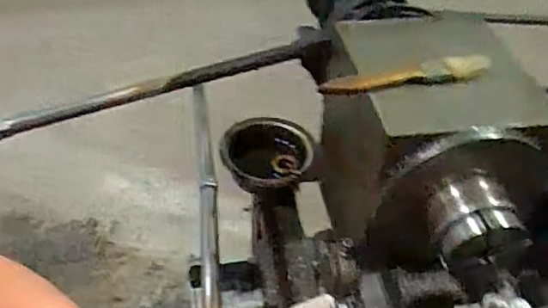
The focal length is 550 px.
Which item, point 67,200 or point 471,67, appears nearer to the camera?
point 471,67

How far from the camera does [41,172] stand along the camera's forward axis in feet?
5.825

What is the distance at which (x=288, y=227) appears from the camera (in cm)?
78.6

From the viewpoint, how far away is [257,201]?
0.766 m

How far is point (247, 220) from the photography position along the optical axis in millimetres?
772

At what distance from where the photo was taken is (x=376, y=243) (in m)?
0.563

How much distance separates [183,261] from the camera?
5.094ft

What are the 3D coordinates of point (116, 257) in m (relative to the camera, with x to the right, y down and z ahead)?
(-0.448, 0.294, 1.571)

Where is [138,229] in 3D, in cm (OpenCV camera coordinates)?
(-40.8, 22.7, 166.7)

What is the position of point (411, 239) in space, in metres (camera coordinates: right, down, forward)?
(0.136, 0.085, 0.547)

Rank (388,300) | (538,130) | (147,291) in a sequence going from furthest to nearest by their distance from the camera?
(147,291), (388,300), (538,130)

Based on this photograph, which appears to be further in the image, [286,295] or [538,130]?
[286,295]

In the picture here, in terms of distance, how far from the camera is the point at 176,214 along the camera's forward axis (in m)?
1.672

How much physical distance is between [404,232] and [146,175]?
4.405 feet

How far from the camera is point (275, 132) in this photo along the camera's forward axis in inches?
31.82

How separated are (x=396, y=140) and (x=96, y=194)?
150.1 cm

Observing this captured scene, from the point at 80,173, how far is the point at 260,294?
49.04 inches

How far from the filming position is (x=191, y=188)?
1.699m

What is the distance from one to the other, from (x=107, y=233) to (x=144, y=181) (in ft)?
0.728

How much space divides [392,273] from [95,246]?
1.206 m

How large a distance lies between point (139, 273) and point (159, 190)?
305 mm

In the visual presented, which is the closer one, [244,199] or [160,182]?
[244,199]

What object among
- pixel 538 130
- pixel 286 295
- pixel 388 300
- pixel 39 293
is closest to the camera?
pixel 39 293
